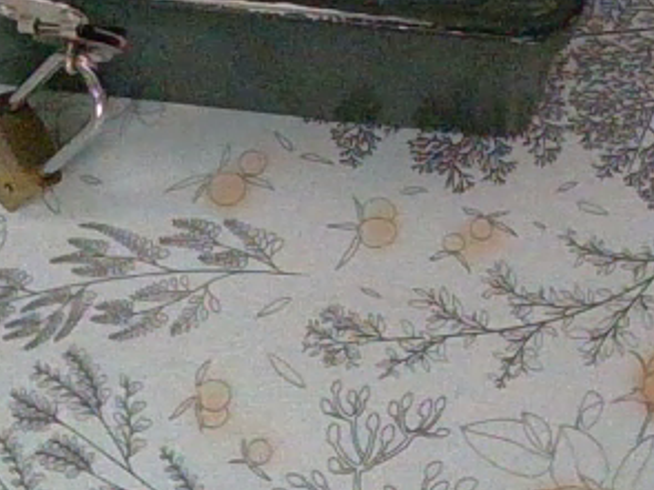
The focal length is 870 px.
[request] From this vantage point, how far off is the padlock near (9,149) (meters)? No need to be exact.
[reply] 0.25 m.
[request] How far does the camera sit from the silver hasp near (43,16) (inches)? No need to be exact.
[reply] 8 in.
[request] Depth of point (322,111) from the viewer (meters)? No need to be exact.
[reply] 0.26 m.
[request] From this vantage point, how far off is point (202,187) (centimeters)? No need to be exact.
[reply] 27 cm.
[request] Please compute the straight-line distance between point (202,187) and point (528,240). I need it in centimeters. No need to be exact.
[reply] 10 cm.
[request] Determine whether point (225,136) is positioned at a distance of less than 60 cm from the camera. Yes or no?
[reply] Yes.
